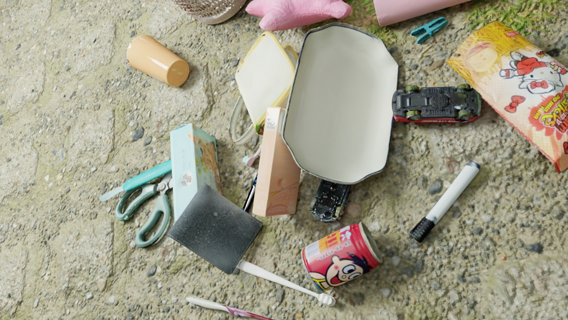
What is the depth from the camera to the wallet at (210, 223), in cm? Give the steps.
Edge pixels: (185, 208), (247, 249)
Physical span across the view ≈ 11.6 cm
Span in the image = √((247 − 185)² + (249 − 208)²) = 74 px
Focal length ≈ 410 px
Distance from the camera = focal length × physical span ÷ span in the image = 410 × 11.6 ÷ 74 = 64.3 cm
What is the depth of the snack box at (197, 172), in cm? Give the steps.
Edge pixels: (173, 129), (178, 219)
Physical span across the view ≈ 15.5 cm
Span in the image = √((178 − 173)² + (219 − 129)²) = 90 px
Distance from the camera = focal length × physical span ÷ span in the image = 410 × 15.5 ÷ 90 = 70.6 cm
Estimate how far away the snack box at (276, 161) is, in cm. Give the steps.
Edge pixels: (284, 109), (268, 216)
Physical span across the view ≈ 16.2 cm
Span in the image = √((284 − 268)² + (216 − 109)²) = 108 px
Distance from the camera = focal length × physical span ÷ span in the image = 410 × 16.2 ÷ 108 = 61.5 cm
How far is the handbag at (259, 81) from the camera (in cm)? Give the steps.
Edge pixels: (270, 31), (242, 144)
Physical span across the view ≈ 20.1 cm
Span in the image = √((270 − 242)² + (144 − 31)²) = 116 px
Distance from the camera = focal length × physical span ÷ span in the image = 410 × 20.1 ÷ 116 = 71.0 cm
